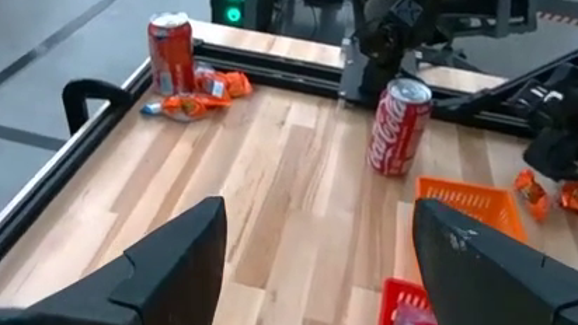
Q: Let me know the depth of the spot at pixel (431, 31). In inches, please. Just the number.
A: 25.6
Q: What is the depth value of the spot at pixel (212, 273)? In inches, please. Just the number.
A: 3.6
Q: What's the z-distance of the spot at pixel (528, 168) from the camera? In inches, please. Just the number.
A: 24.9
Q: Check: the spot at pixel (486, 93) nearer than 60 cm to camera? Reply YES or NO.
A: NO
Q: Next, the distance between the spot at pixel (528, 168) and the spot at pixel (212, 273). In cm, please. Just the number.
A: 64.2
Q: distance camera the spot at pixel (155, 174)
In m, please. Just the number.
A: 0.590
